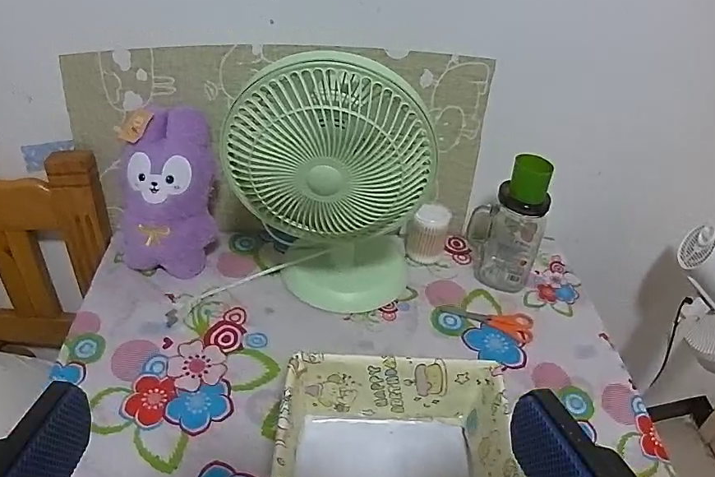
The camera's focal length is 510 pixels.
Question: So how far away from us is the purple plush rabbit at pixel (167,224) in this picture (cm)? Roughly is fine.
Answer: It's about 64 centimetres away.

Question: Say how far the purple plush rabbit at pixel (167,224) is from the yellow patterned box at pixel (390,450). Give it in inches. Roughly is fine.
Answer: About 15 inches, straight-line.

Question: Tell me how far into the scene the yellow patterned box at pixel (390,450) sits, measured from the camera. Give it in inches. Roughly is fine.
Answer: The camera is 18 inches from the yellow patterned box at pixel (390,450).

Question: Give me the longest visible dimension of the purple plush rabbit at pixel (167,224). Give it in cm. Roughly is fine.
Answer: It's about 22 centimetres long.

